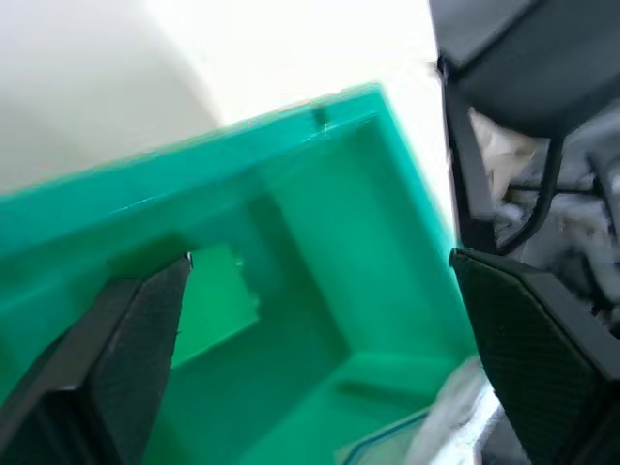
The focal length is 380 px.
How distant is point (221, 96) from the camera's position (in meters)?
0.219

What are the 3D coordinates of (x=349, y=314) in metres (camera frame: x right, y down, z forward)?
(0.025, 0.045, 0.211)

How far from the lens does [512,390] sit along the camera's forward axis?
7.5 centimetres

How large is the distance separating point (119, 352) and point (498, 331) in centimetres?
7.4

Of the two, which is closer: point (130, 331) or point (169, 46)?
point (130, 331)

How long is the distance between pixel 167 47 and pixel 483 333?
0.208 m

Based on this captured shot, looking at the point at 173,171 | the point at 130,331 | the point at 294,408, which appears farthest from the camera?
the point at 294,408

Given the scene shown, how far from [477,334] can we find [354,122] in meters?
0.087

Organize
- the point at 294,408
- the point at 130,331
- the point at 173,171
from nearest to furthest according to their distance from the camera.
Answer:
the point at 130,331 → the point at 173,171 → the point at 294,408

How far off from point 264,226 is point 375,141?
3.17 inches

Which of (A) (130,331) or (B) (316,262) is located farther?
(B) (316,262)

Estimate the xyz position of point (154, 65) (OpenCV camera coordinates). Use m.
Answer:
(-0.080, -0.088, 0.201)

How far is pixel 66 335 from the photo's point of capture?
0.063m

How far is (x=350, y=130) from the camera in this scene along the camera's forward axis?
14.9 cm

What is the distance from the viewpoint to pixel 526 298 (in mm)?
72

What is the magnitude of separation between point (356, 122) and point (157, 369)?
108mm

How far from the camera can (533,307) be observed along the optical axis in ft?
0.228

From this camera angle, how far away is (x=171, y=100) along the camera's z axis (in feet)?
0.661

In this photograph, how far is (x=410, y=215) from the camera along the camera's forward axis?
0.501 feet

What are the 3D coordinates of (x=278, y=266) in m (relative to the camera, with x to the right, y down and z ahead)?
(-0.014, 0.019, 0.207)

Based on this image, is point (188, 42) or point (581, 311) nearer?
point (581, 311)

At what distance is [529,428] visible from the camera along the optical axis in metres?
0.071

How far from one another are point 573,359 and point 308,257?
0.511 feet
